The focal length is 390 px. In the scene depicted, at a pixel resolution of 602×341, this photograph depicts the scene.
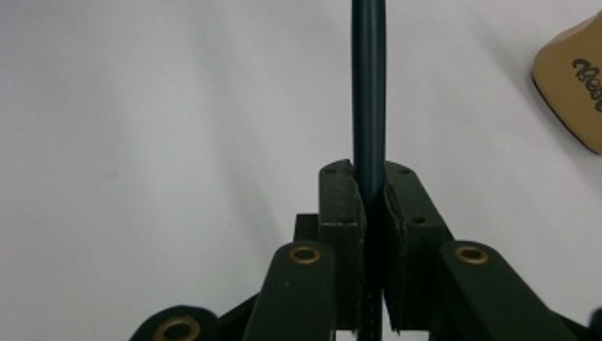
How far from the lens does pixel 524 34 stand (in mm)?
254

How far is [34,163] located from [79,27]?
75 mm

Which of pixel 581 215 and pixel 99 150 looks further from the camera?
pixel 581 215

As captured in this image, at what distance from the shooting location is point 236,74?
0.655 feet

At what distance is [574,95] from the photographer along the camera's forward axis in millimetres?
206

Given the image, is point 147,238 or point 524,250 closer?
point 147,238

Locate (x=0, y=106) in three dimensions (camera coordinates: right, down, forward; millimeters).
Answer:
(-125, -27, 171)

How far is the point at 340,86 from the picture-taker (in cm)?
20.7

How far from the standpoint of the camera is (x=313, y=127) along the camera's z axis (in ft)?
0.63

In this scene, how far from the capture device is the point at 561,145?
215 millimetres

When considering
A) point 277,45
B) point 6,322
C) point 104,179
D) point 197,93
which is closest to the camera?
point 6,322

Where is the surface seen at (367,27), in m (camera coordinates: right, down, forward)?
(0.013, -0.028, 0.075)

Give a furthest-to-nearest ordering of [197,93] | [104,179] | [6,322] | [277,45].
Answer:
[277,45], [197,93], [104,179], [6,322]

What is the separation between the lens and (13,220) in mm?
151

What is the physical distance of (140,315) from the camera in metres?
0.14

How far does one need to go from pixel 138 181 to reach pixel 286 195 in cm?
6.2

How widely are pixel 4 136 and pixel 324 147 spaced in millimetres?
133

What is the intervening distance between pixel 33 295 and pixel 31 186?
43 mm

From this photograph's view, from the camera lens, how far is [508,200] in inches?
7.55

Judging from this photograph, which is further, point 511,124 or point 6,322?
point 511,124

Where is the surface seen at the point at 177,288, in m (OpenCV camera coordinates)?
(-0.046, 0.044, 0.149)

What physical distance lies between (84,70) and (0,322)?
0.11 meters

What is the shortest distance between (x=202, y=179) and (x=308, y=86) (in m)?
0.07
